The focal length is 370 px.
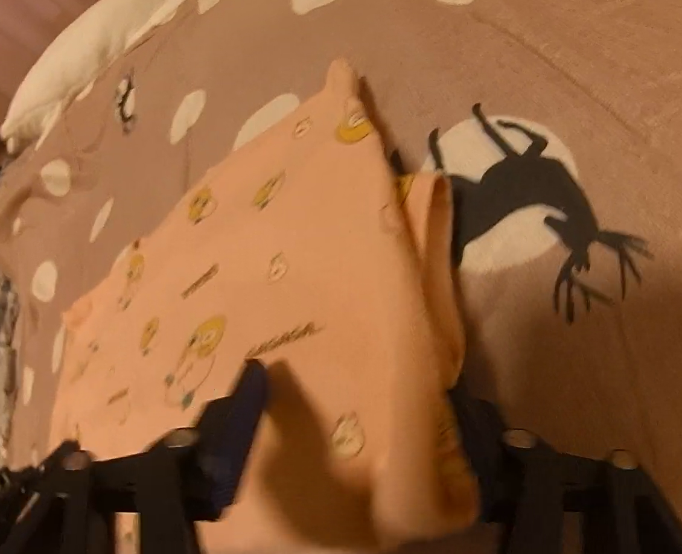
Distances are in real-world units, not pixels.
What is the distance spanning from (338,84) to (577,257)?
0.514 feet

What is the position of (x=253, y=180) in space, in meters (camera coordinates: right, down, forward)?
(-0.049, -0.054, 0.200)

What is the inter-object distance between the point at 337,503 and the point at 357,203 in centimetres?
10.8

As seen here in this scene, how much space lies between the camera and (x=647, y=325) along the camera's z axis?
0.081 metres

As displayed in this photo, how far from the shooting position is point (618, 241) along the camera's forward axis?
0.095 meters

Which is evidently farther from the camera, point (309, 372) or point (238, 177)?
point (238, 177)

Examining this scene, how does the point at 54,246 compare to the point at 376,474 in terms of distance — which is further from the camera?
the point at 54,246

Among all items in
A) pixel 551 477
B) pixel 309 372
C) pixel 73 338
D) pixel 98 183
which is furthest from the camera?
pixel 98 183

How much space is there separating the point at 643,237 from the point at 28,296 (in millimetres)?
764

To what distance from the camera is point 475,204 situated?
0.132 metres

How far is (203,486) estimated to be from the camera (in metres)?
0.070

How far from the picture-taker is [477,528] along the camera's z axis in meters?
0.086

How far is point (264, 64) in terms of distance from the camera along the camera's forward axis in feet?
1.002

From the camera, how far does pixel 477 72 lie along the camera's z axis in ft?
0.516

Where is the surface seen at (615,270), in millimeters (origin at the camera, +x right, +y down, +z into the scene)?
(86, -2, 94)

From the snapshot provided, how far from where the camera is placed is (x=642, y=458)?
68 millimetres

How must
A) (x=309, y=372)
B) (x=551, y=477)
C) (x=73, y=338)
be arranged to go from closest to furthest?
(x=551, y=477)
(x=309, y=372)
(x=73, y=338)

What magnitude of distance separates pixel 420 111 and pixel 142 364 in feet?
0.702

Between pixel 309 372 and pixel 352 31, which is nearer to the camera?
pixel 309 372

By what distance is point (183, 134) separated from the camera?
0.357m

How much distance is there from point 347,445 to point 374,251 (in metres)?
0.065

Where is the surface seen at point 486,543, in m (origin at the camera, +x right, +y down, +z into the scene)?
(0.042, 0.078, 0.083)
